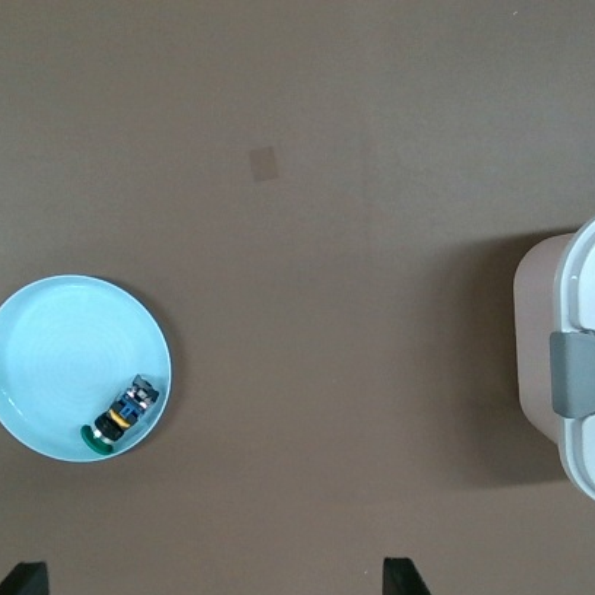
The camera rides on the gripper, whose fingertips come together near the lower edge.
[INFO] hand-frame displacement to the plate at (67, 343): 18 centimetres to the left, 4 centimetres up, 40 centimetres forward
